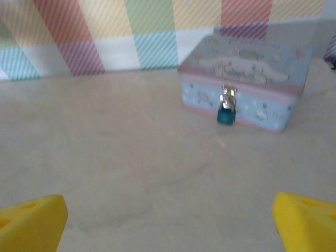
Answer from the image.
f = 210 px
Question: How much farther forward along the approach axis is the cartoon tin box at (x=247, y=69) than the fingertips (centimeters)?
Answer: 23.7 centimeters.

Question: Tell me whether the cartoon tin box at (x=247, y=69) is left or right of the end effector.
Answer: Right.

